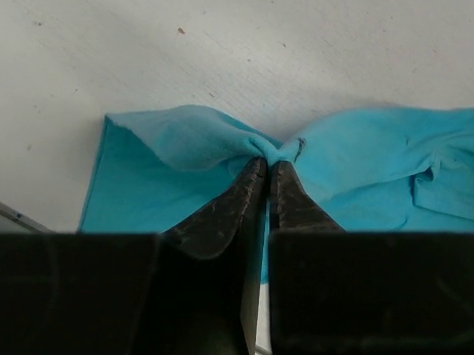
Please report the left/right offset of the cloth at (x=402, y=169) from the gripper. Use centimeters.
13.1 cm to the right

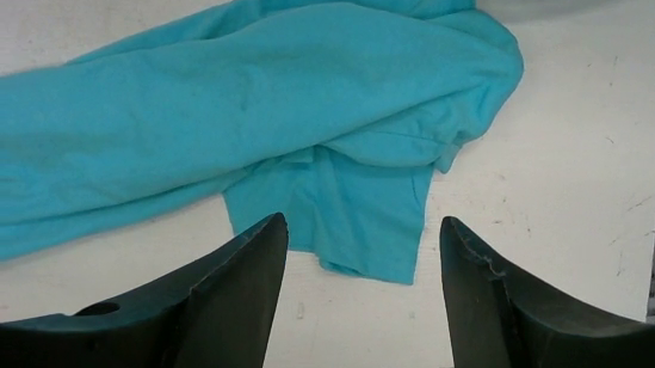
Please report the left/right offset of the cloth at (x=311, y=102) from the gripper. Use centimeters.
4.3 cm to the left

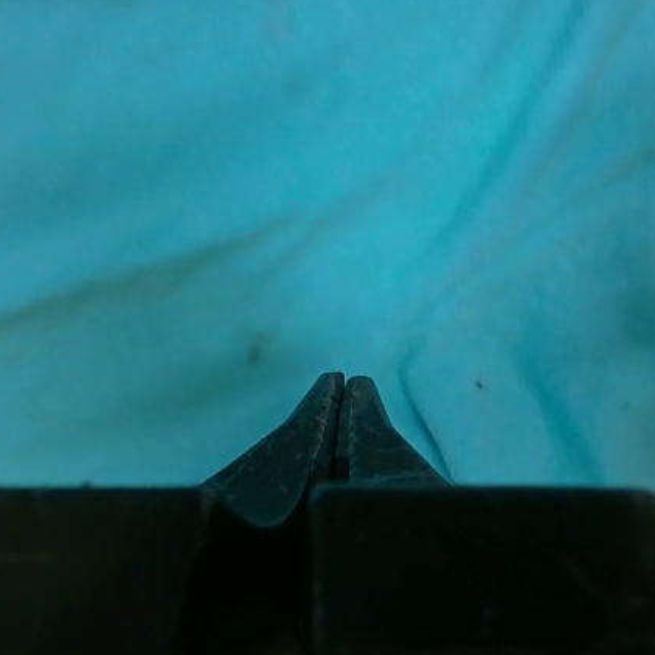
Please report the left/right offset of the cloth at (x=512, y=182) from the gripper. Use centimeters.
5.0 cm to the right

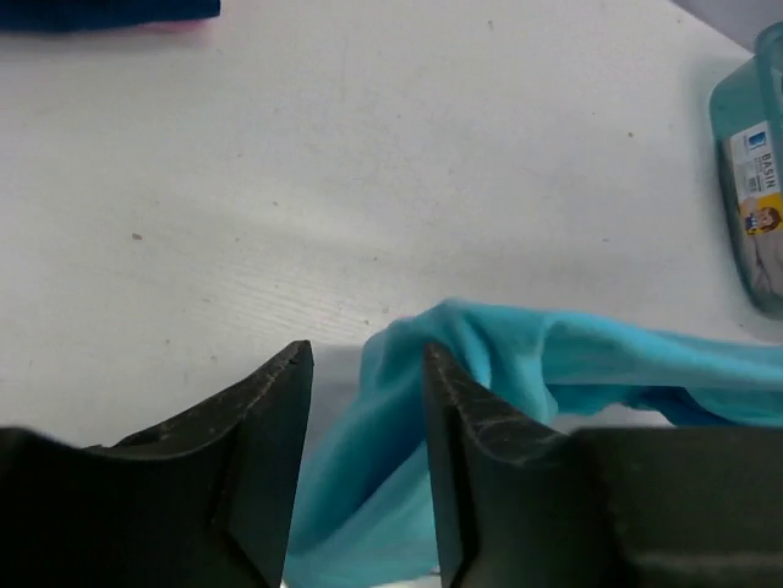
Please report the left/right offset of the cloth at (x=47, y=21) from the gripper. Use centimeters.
24.4 cm to the left

